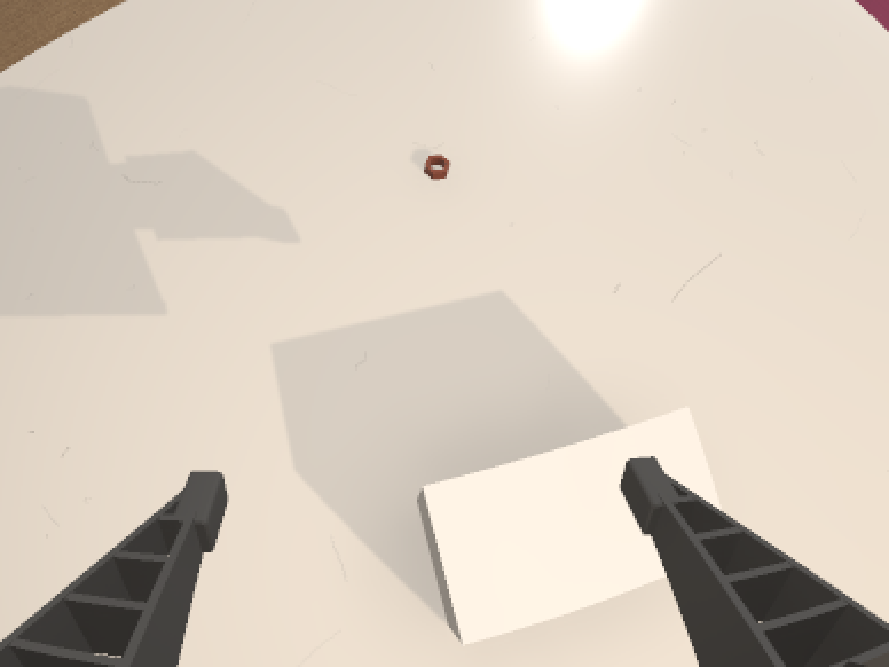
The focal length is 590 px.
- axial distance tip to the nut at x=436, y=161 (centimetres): 16
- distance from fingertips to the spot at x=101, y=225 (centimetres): 20
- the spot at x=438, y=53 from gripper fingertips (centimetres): 23
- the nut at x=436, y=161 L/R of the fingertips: right
